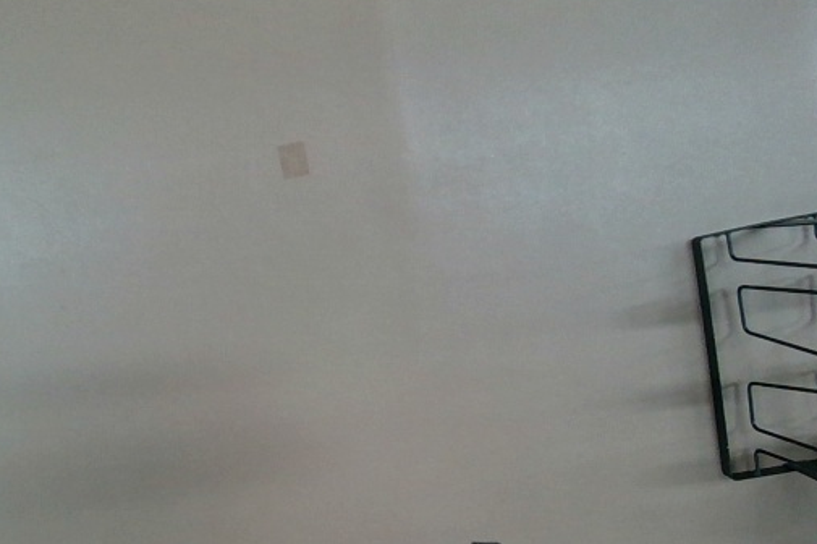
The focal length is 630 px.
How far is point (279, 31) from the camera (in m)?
0.545
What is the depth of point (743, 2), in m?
0.531
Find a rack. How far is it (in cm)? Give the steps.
Position in the image: (766, 276)
Opposite edges: (765, 222), (765, 475)
Apparent size = 475 - 222 = 253 px
Real size: about 23.0 cm
Distance from the camera = focal length * real size / apparent size = 630 * 23.0 / 253 = 57.3 cm
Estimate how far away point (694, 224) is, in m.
0.552
